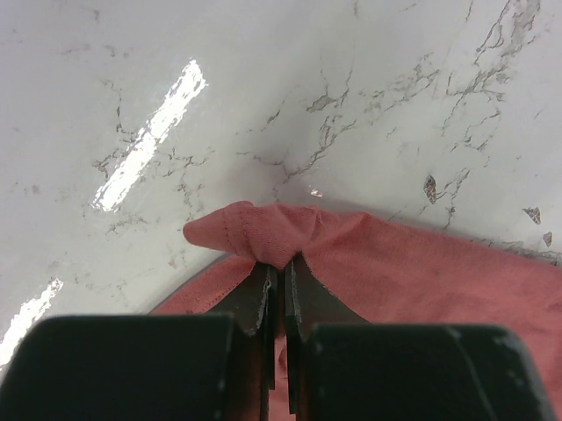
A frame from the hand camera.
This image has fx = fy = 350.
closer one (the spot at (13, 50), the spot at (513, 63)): the spot at (13, 50)
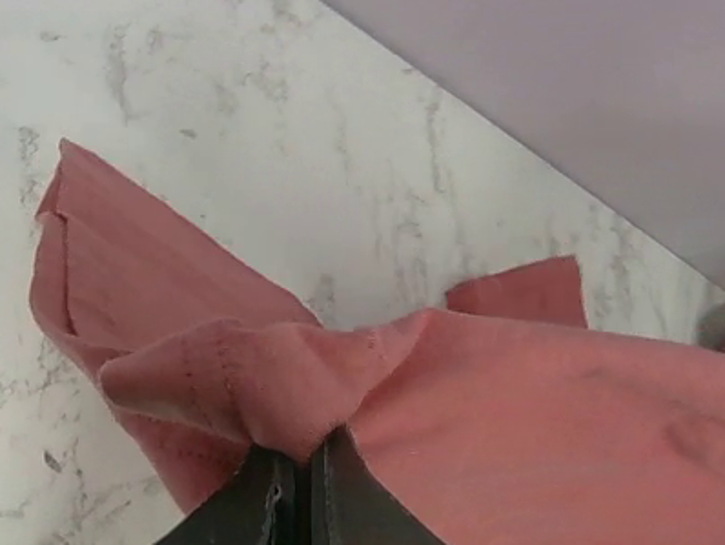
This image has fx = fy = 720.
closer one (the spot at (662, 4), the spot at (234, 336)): the spot at (234, 336)
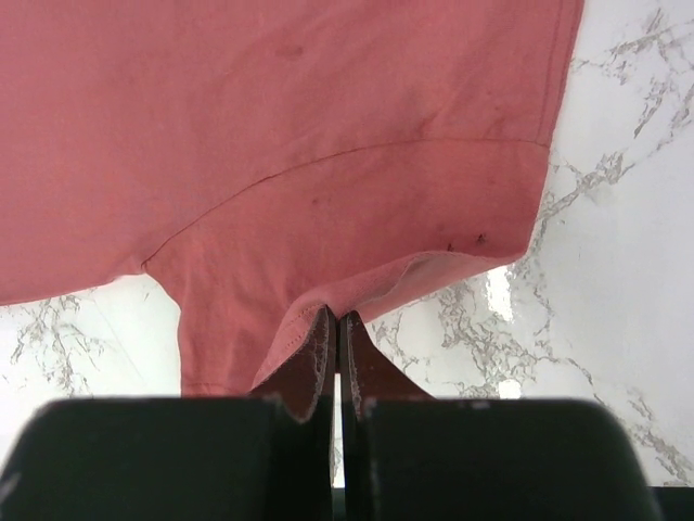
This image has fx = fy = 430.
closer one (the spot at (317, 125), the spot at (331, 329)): the spot at (331, 329)
